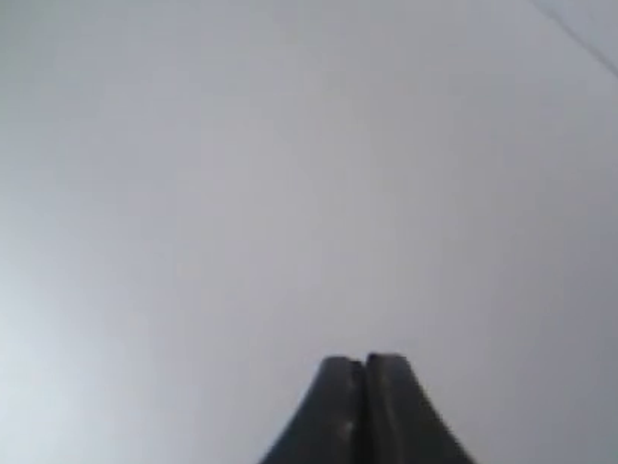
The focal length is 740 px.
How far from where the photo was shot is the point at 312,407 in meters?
0.097

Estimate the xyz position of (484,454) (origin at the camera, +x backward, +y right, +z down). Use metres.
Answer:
(-0.376, 0.089, 0.112)

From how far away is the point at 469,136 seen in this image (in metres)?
0.411

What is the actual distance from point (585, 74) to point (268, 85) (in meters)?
0.181

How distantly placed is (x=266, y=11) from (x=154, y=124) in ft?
0.306

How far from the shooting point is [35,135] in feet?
1.428

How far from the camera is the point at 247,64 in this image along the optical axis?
1.421 feet

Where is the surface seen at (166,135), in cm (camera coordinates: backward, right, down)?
(-42.8, -8.0, -5.5)

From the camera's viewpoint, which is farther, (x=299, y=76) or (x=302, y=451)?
(x=299, y=76)

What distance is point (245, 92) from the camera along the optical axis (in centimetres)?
42.9

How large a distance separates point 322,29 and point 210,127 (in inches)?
3.43

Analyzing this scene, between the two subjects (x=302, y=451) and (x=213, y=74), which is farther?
(x=213, y=74)

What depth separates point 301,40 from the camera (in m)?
0.433

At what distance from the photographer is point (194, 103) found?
1.414 feet

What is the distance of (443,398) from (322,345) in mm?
68

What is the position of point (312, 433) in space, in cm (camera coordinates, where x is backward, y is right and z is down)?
(-9.1, 0.0, 2.4)

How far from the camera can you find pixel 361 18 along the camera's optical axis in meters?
0.432

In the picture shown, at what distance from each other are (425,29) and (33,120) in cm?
23.0

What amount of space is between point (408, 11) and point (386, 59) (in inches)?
1.31

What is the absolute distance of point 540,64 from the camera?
416mm
